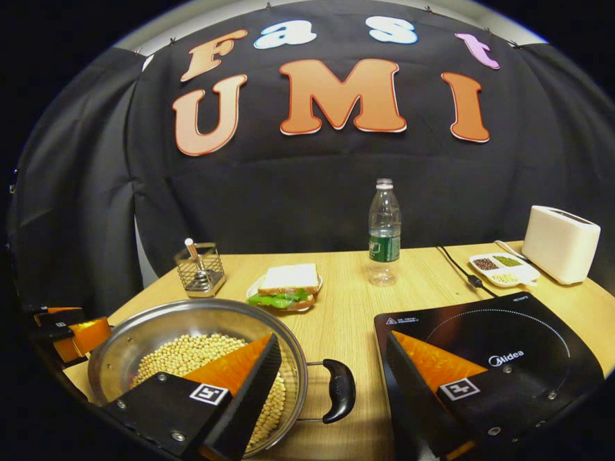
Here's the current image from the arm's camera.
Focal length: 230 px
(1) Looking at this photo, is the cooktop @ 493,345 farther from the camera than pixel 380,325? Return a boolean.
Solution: False
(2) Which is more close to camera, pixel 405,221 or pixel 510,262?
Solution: Pixel 510,262.
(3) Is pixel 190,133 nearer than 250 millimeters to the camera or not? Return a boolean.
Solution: False
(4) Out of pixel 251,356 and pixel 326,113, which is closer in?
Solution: Pixel 251,356.
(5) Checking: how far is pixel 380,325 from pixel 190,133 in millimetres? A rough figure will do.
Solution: 819 millimeters.
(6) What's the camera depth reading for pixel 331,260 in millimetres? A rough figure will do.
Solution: 563 millimeters.
